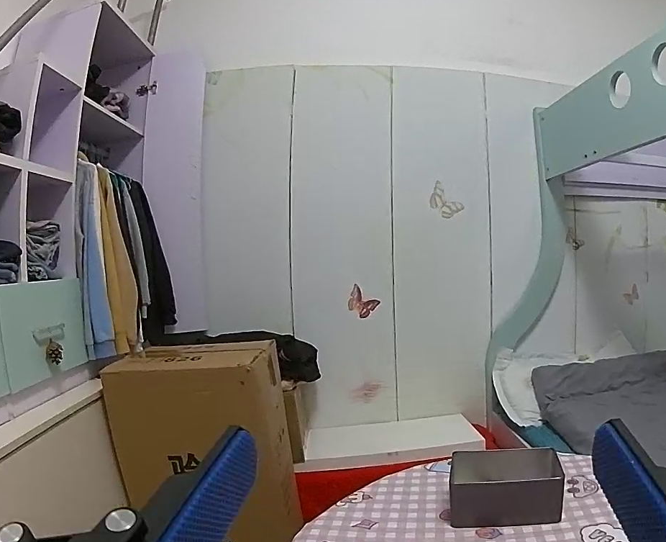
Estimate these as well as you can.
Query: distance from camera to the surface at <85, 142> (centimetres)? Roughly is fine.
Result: 146
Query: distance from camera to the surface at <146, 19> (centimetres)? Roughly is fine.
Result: 169
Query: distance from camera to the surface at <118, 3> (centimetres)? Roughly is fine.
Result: 130
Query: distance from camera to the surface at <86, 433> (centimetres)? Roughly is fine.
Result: 93
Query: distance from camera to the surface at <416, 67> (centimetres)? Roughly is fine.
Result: 171
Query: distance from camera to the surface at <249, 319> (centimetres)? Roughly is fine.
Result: 171
